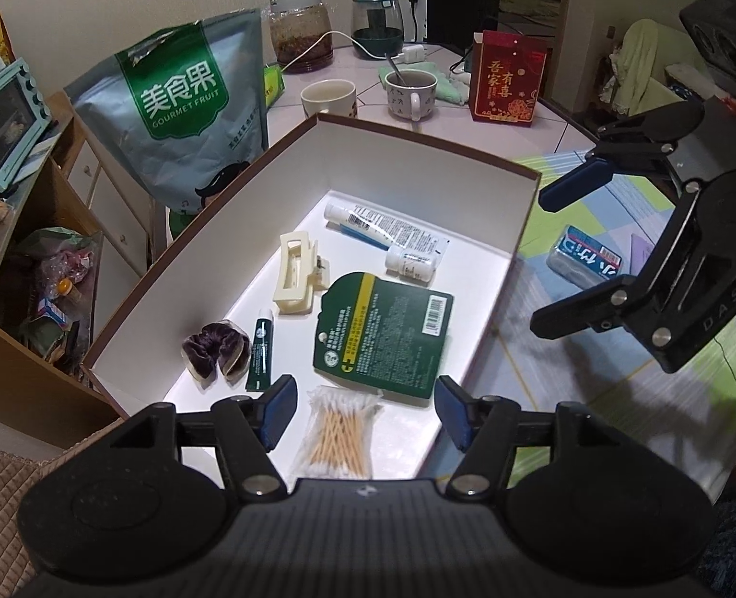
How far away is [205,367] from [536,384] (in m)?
0.306

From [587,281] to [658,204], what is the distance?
0.277 meters

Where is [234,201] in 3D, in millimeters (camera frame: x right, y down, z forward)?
(-124, -90, 306)

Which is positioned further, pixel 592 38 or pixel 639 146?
pixel 592 38

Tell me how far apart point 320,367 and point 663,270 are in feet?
0.880

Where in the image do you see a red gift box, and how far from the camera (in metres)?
(508,81), 0.462 metres

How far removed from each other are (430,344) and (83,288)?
1008 millimetres

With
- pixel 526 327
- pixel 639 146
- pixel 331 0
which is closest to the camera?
pixel 639 146

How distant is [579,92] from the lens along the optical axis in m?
1.676

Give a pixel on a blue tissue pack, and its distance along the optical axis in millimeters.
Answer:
(589, 261), 332 millimeters

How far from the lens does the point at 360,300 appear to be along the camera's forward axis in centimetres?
30.5

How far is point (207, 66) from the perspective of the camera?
0.255 meters

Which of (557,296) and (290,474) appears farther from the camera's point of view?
(557,296)

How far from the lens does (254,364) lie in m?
0.317

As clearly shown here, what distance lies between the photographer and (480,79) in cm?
47.0

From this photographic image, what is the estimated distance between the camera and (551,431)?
8.6 cm

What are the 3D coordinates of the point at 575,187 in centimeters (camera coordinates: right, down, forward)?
(13.0, -7.0, 18.8)

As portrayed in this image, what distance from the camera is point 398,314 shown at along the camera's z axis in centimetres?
29.6

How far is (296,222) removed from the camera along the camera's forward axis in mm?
410
